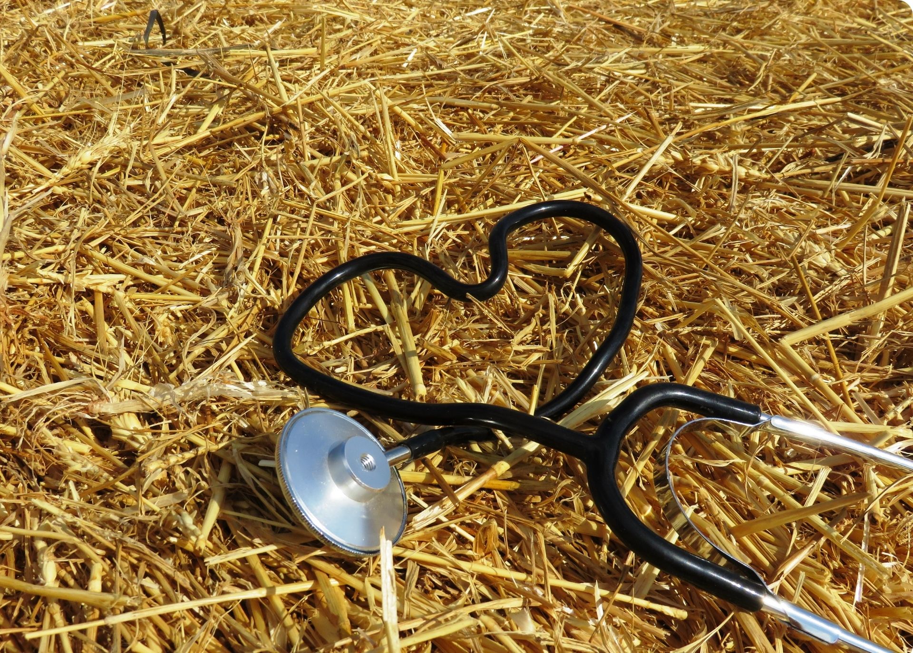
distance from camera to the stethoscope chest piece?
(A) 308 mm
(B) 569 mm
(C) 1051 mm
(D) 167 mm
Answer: A
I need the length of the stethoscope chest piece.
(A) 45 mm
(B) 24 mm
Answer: A
